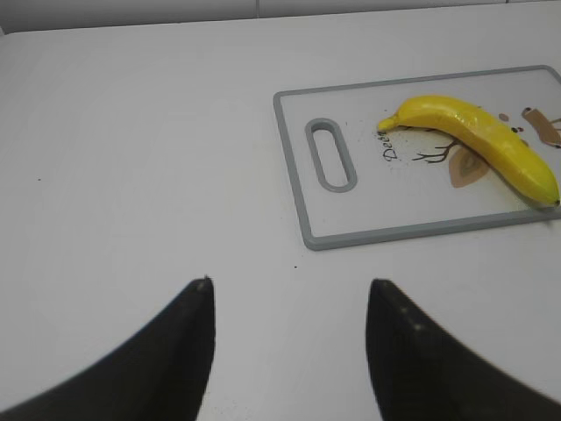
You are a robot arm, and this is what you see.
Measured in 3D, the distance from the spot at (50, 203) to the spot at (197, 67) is 25.4 cm.
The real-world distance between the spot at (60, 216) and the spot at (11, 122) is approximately 16.9 cm.
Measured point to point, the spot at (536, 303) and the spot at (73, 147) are 47.8 cm apart.
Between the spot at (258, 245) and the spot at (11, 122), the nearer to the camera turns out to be the spot at (258, 245).
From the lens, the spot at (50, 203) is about 42.8 cm away.
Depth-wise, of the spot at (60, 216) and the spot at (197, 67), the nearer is the spot at (60, 216).
